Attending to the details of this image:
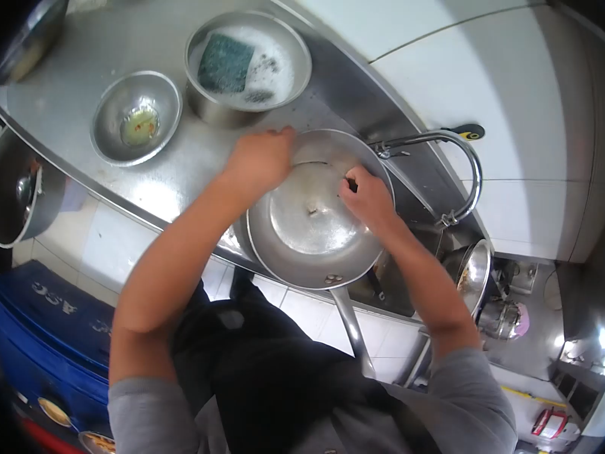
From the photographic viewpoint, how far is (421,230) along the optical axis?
84.1 centimetres

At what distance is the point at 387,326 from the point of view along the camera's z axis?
1.88 m

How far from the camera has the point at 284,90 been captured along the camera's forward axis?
332 mm

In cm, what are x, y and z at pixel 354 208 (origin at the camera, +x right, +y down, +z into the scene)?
(9.3, -3.4, 41.0)

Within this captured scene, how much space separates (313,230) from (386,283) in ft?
2.03

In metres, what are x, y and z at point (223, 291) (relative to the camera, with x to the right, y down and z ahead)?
(-0.445, 0.357, 1.215)

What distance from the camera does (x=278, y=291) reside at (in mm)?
1376

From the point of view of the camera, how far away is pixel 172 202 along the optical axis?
340mm

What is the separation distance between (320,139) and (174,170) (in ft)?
0.91

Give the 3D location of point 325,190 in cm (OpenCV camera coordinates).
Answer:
(4.7, -7.5, 47.6)

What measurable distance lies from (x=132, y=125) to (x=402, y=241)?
0.50 metres

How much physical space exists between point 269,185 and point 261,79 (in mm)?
189

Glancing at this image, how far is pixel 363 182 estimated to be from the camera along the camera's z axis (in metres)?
0.40

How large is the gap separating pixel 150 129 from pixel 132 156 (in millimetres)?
55

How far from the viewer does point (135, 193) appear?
0.997 ft

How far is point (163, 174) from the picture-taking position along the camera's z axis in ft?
1.07

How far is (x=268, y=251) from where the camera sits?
411 mm

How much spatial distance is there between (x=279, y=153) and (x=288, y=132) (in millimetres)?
62

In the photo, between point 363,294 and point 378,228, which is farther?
point 363,294
